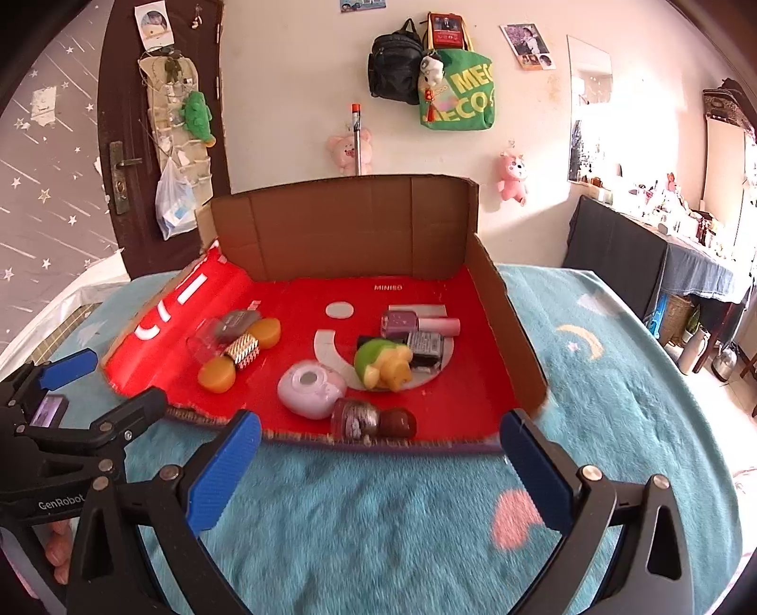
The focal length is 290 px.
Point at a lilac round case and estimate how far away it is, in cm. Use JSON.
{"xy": [311, 388], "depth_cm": 20.6}
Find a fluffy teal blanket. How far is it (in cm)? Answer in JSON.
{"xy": [379, 521], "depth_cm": 14.9}
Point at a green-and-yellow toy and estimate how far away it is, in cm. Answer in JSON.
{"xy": [381, 362], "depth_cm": 21.6}
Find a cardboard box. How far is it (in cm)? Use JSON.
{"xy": [346, 227], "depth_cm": 35.0}
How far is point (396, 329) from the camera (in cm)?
26.7
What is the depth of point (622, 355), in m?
0.245
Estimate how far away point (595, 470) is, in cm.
6.0
